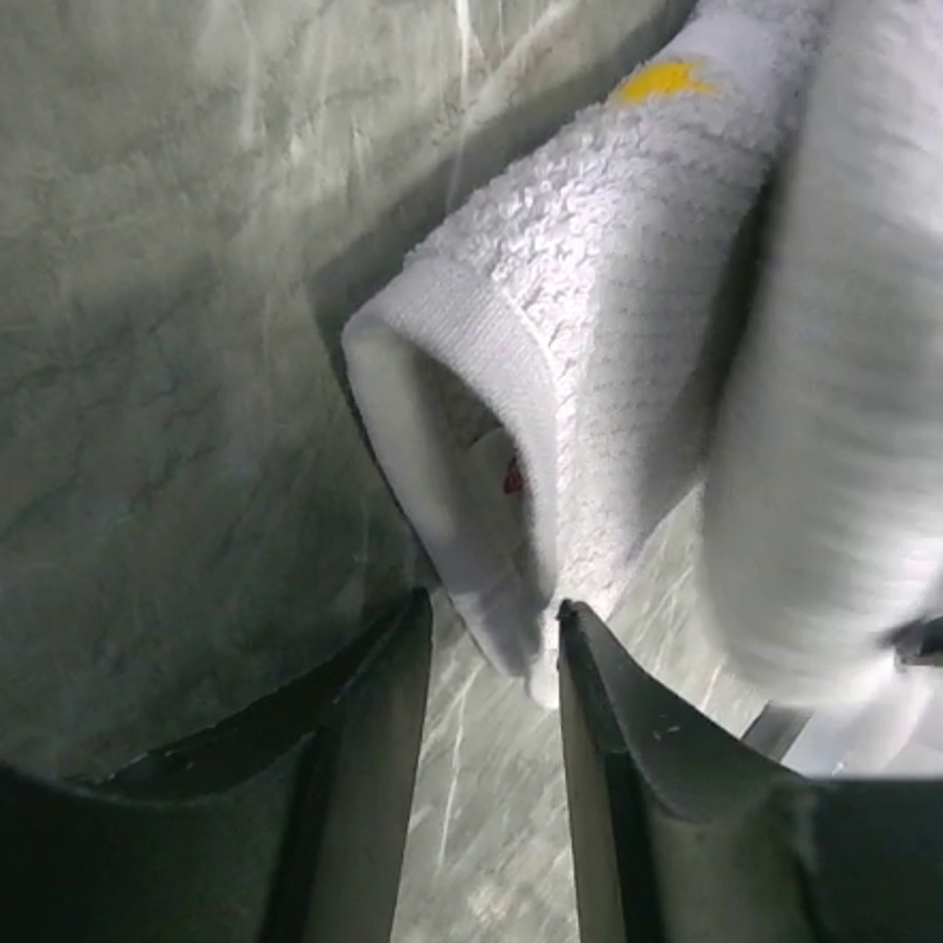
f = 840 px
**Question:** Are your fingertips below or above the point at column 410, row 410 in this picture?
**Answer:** In the picture, the fingertips are below the point at column 410, row 410.

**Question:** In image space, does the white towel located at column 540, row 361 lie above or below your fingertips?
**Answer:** In the 2D image, the white towel located at column 540, row 361 is above the fingertips.

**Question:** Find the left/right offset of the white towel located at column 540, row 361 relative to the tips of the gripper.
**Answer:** 8 millimeters right or so.

